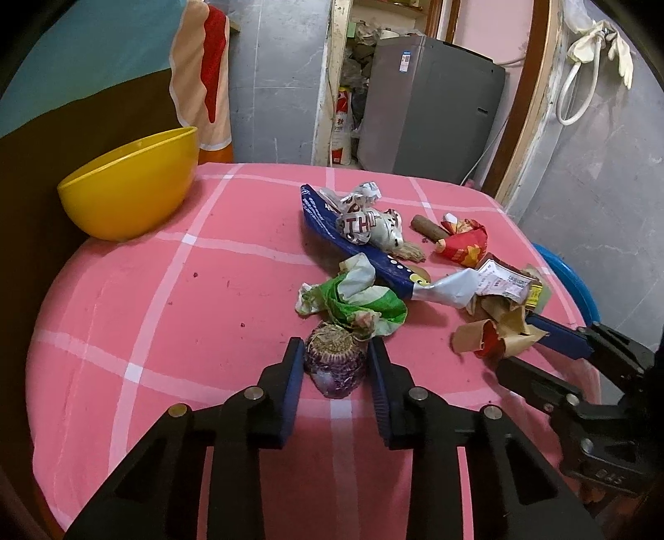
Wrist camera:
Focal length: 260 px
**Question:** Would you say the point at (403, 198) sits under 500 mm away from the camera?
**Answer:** Yes.

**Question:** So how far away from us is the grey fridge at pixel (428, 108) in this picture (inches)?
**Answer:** 32.8 in or so.

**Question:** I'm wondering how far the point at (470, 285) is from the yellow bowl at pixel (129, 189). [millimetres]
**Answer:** Straight line: 215 mm.

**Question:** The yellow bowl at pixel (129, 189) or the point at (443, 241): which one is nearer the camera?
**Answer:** The yellow bowl at pixel (129, 189) is nearer.

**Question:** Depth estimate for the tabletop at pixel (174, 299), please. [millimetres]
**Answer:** Roughly 129 mm from the viewpoint.

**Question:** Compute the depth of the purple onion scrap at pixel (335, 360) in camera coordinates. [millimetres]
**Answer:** The depth is 109 mm.

